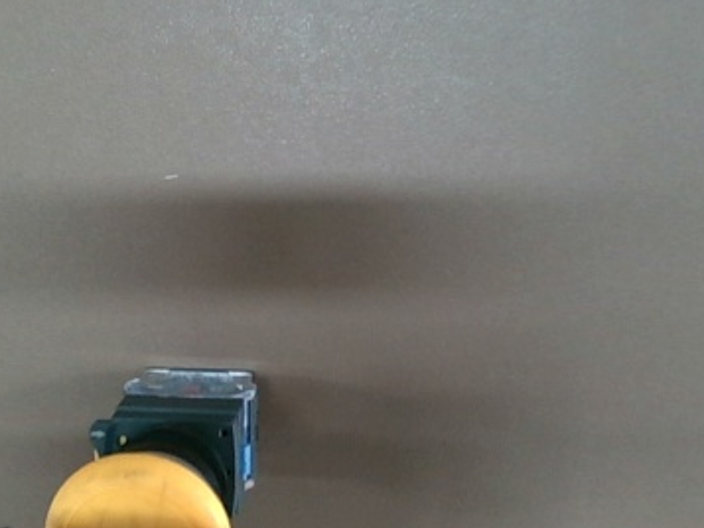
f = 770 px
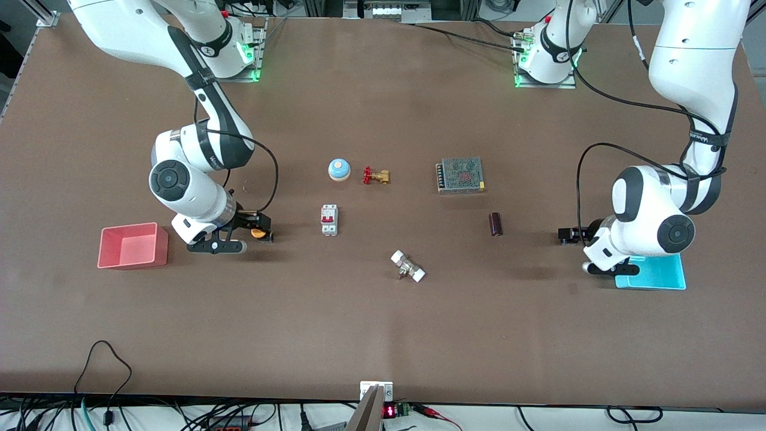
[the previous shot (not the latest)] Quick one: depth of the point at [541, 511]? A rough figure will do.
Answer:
234 mm
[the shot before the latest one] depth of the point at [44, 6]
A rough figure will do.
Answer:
206 mm
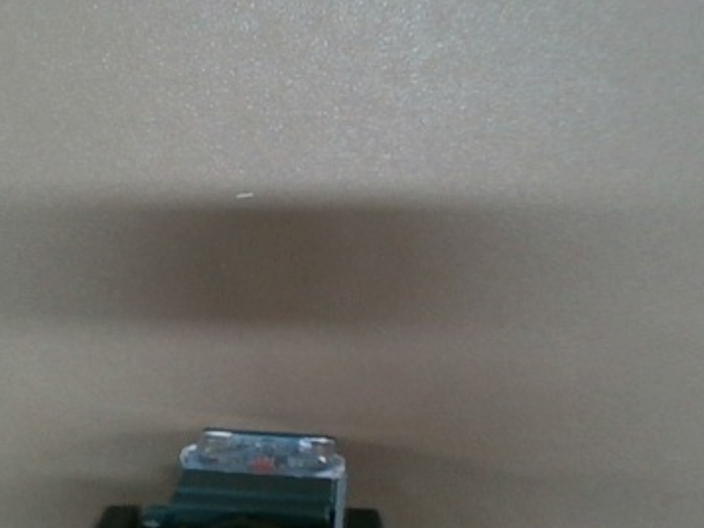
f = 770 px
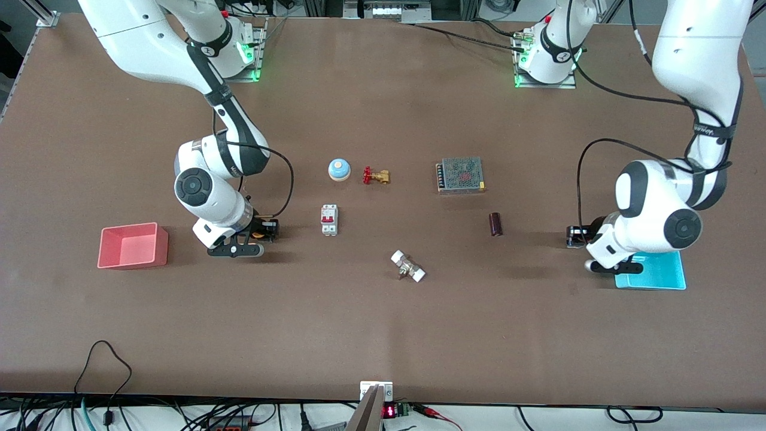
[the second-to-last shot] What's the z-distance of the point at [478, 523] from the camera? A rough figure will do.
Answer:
186 mm
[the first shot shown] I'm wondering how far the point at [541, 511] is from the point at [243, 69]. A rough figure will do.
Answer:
157 mm
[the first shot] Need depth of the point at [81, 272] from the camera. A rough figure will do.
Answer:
218 mm
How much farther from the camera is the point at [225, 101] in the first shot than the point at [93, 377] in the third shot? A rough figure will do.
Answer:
33 mm
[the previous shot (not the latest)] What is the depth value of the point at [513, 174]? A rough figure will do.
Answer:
176 mm
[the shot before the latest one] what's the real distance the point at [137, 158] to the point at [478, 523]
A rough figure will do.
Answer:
119 mm
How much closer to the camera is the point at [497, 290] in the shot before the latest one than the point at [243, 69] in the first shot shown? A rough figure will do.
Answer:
32 mm
